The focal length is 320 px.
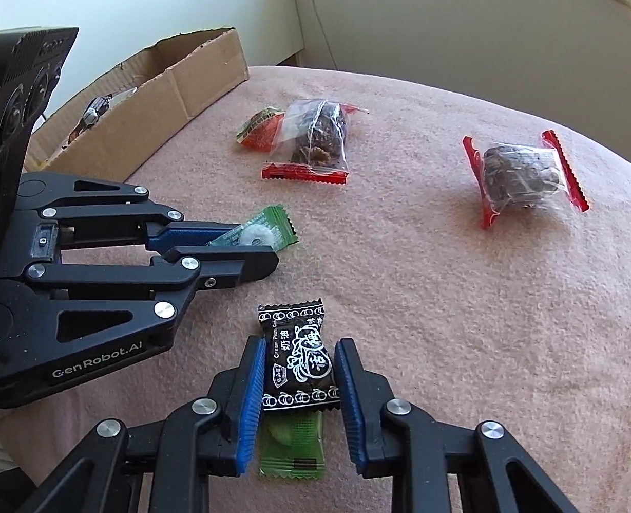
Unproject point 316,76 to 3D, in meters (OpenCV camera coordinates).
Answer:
(0.003, -0.179, 0.279)

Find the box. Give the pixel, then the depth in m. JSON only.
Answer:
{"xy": [172, 91], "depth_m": 0.226}

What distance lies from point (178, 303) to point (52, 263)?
0.175 ft

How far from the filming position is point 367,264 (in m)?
0.151

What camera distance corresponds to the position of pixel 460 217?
0.526 ft

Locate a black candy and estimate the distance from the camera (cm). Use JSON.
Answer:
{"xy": [299, 361], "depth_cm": 11.2}

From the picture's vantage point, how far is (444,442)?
0.066 metres

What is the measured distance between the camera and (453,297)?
13.5 cm

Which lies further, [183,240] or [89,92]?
[89,92]

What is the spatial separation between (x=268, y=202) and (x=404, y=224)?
0.079 meters

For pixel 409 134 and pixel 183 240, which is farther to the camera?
pixel 409 134

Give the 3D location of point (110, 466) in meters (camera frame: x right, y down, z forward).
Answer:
(-0.044, 0.046, 0.046)

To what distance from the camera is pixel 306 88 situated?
0.262 m

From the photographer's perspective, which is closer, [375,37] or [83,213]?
[83,213]

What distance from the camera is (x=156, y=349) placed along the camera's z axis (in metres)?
0.095

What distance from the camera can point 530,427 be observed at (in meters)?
0.092

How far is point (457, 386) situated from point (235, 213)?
0.490 feet

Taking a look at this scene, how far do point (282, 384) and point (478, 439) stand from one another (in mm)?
70

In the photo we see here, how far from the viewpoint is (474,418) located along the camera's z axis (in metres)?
0.101
